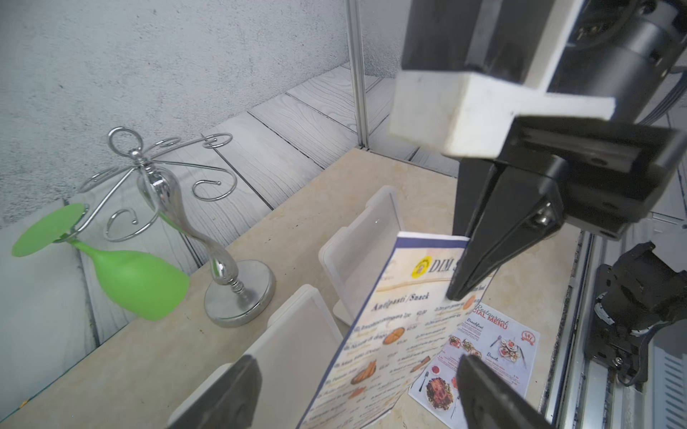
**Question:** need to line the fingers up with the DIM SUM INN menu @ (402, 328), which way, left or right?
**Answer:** right

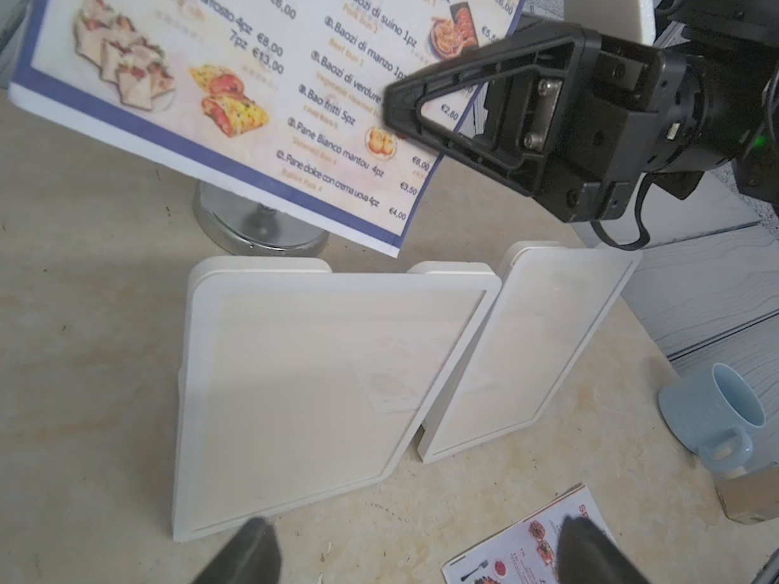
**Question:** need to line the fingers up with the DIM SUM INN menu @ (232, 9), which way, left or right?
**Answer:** left

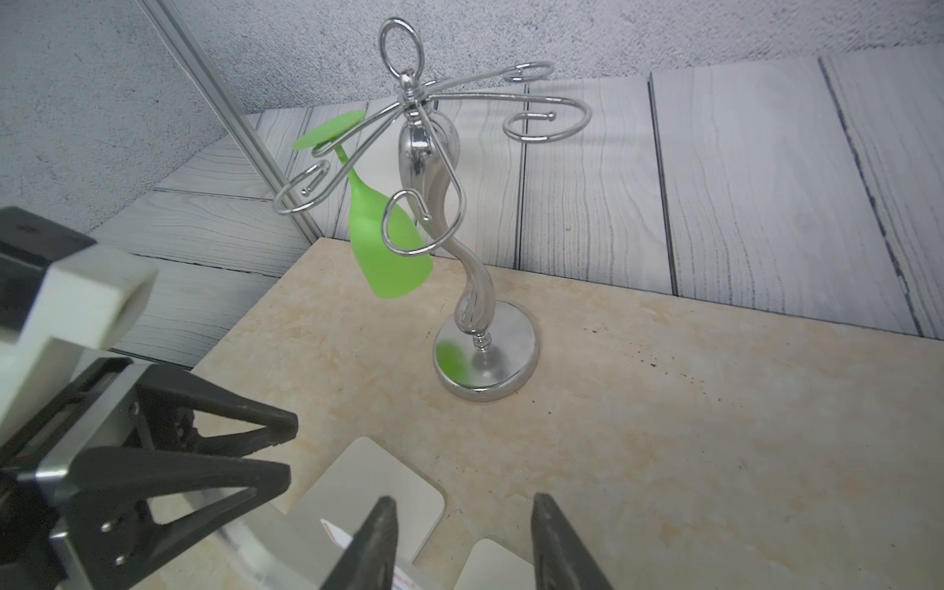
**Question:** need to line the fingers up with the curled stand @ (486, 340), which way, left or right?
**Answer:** right

